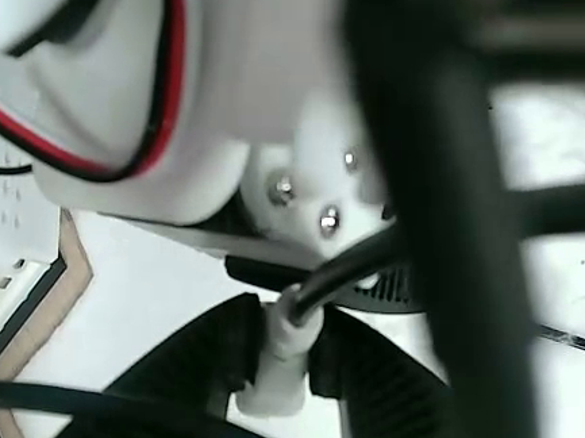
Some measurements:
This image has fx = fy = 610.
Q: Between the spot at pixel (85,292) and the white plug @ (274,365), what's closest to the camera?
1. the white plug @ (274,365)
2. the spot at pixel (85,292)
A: 1
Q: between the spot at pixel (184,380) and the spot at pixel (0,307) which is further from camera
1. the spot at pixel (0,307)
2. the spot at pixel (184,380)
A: 1
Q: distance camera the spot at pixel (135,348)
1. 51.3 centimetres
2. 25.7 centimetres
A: 2
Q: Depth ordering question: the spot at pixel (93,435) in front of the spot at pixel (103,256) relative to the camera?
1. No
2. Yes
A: 2
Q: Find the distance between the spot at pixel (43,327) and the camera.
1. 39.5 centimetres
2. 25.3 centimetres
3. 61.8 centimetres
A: 2
